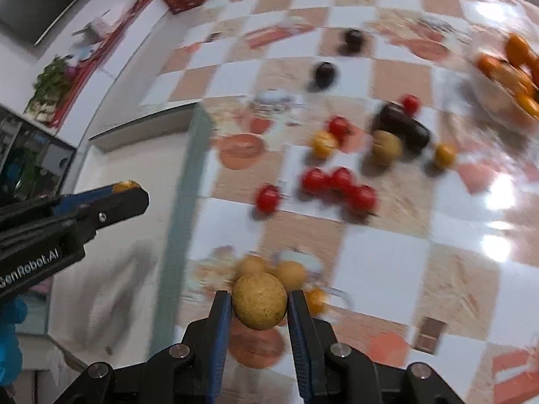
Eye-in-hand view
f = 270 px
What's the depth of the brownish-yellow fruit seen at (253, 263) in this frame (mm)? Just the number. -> 197
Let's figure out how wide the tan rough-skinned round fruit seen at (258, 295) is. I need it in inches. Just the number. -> 0.9
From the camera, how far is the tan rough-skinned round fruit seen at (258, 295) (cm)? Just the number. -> 11.2
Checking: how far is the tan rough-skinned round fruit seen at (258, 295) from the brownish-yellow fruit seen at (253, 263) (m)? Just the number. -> 0.085
